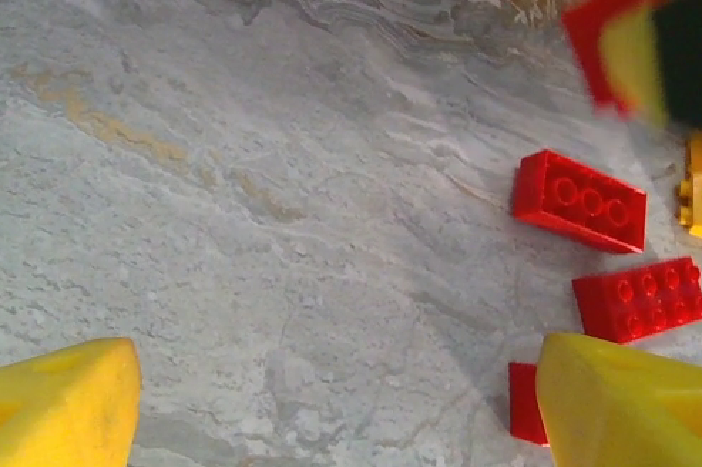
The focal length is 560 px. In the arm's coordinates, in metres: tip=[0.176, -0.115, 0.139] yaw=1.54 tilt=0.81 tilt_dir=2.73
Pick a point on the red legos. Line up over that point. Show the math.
Red legos: at (578, 200)
Going straight down, the gripper lands at: (210, 342)
Offset right in the image ≈ 0.167 m
Offset up in the image ≈ 0.063 m
Image right, in the arm's axes = (cos(yaw), sin(yaw)) = (cos(1.54), sin(1.54)) = (0.031, 1.000)
Image up, in the arm's axes = (-sin(yaw), cos(yaw)) = (-1.000, 0.031)
Move = offset right * image right + offset up * image up = 0.167 * (0.031, 1.000) + 0.063 * (-1.000, 0.031) = (-0.058, 0.169) m
Goal = tip + move = (0.176, -0.115) + (-0.058, 0.169) = (0.118, 0.054) m
Distance to move = sqrt((-0.058)^2 + 0.169^2) = 0.179 m
Lined up before moving (within 0.02 m)? 0.179 >= 0.02, so no
